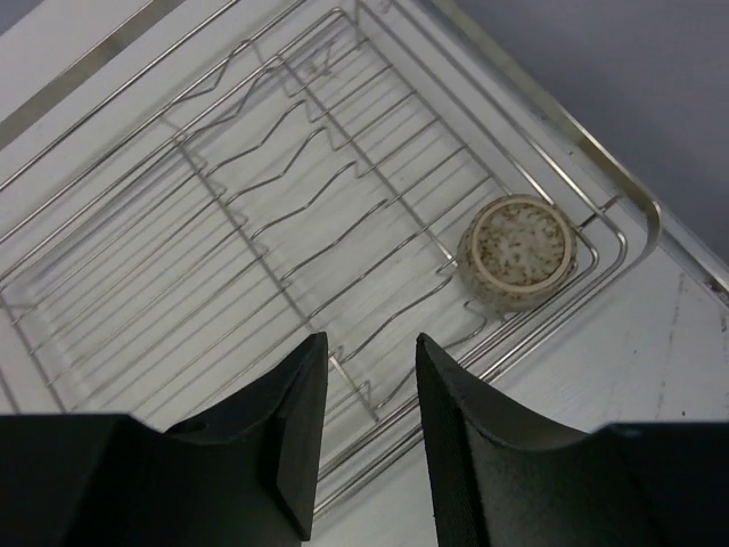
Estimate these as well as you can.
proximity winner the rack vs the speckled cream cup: The speckled cream cup.
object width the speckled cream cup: 0.07 metres.
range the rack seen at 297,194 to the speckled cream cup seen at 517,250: 0.18 metres.
